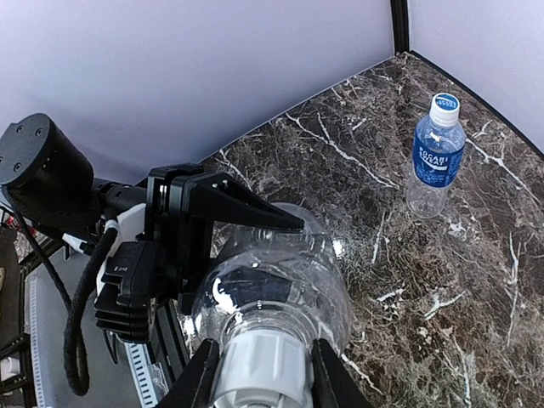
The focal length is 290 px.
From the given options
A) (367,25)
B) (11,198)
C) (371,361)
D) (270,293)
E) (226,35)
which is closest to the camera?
(270,293)

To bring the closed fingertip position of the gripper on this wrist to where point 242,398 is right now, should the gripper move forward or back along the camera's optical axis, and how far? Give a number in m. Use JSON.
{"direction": "back", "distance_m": 0.025}

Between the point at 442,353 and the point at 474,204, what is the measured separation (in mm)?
230

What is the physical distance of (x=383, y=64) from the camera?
58.5 cm

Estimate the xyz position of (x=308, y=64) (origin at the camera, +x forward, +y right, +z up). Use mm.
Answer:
(587, 98, 309)

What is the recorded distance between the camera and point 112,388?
0.42 m

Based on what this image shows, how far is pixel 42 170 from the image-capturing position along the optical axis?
14.3cm

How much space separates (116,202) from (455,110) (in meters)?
0.31

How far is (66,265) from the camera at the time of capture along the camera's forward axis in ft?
2.01

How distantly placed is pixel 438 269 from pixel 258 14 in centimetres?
52.7

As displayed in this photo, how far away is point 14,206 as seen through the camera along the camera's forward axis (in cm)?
14.7

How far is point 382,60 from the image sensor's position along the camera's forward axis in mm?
646

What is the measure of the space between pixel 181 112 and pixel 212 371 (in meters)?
0.56

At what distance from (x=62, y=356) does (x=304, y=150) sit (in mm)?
696

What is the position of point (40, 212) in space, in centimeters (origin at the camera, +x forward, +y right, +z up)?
(15.7, -15.1, -0.6)

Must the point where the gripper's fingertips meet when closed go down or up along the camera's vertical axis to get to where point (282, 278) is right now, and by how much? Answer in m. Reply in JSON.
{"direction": "up", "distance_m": 0.019}

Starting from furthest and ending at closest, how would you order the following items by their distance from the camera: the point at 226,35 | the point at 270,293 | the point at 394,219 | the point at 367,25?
the point at 367,25 > the point at 226,35 > the point at 394,219 > the point at 270,293

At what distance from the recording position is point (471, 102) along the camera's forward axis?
1.496 feet

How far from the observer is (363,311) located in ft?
1.20

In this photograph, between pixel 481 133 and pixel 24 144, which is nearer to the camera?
pixel 24 144

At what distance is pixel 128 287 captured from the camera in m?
0.11

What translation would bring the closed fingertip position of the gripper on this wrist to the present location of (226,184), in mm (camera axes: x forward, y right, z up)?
(102, -26, 66)

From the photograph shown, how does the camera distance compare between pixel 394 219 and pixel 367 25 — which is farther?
pixel 367 25

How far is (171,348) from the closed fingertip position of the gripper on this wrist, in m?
0.41

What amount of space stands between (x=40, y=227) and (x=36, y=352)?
0.61 meters

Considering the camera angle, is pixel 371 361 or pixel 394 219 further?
pixel 394 219

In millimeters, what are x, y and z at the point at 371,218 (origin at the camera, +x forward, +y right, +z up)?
(429, 166, -21)
